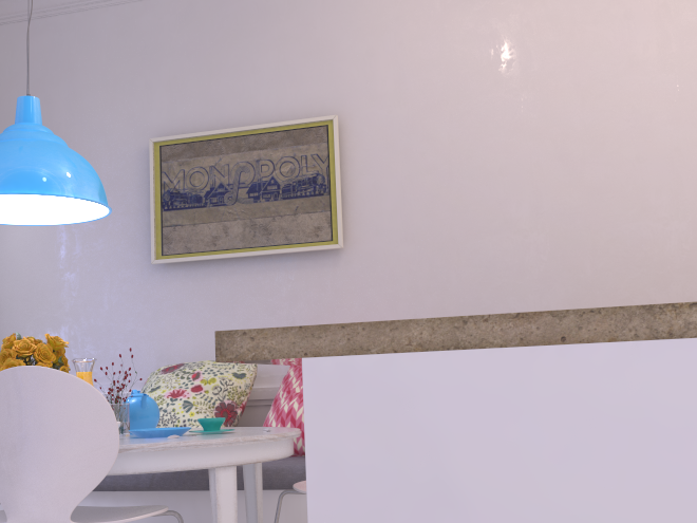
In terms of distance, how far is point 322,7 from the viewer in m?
4.54

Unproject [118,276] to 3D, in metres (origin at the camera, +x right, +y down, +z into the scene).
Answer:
(-1.15, 0.07, 4.66)

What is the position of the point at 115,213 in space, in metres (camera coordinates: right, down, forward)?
(-1.18, -0.24, 4.71)

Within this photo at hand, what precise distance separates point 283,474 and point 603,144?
1973 mm

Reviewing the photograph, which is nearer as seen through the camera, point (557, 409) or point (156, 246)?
point (557, 409)

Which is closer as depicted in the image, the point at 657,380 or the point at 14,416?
the point at 657,380

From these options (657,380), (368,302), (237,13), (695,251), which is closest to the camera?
(657,380)

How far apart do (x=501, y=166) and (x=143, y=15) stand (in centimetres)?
202

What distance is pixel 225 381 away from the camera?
13.5ft

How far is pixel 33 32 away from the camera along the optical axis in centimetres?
497

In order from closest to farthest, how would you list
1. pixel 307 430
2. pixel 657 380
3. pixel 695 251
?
pixel 657 380 < pixel 307 430 < pixel 695 251

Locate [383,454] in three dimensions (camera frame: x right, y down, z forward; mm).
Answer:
(48, 261, 1265)

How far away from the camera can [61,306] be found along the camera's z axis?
4.73m

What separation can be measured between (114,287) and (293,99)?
4.23 ft

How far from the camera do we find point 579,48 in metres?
4.18

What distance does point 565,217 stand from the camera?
4.11 meters

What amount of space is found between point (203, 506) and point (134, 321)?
1.29 meters

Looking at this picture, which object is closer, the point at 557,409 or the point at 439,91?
the point at 557,409

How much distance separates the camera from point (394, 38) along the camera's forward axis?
4420 mm

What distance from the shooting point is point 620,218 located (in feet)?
13.3

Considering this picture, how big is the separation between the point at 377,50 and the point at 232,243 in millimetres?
1141

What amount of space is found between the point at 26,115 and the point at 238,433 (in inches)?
53.0

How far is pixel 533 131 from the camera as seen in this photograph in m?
4.19
